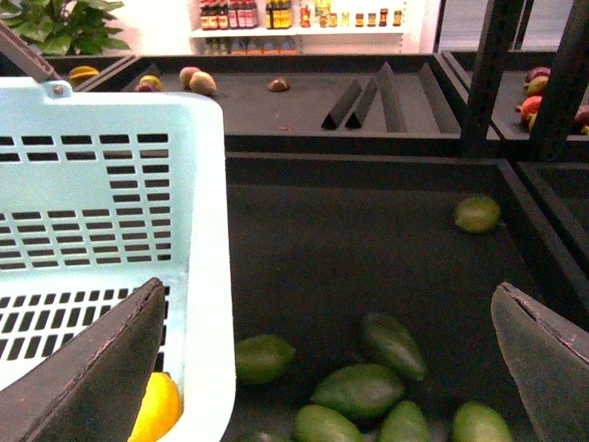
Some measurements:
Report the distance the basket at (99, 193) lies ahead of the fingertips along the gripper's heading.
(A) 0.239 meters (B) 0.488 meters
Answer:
A
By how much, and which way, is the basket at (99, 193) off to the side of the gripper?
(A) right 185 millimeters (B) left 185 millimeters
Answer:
B
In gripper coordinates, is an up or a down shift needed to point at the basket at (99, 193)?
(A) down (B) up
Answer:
A
